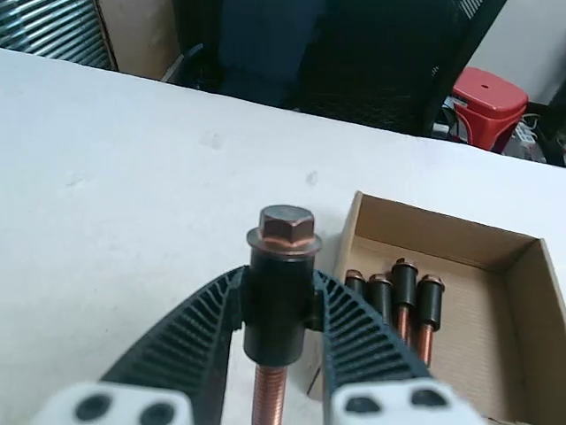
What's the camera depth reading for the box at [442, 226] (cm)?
32.1
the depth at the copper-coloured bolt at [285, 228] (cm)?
11.5
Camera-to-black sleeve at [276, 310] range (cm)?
12.0
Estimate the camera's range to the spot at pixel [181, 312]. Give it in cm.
10.6
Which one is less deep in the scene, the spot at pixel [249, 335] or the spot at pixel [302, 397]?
spot at pixel [249, 335]
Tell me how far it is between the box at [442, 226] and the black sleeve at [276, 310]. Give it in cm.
23.8
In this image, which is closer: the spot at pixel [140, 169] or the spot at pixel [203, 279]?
spot at pixel [203, 279]
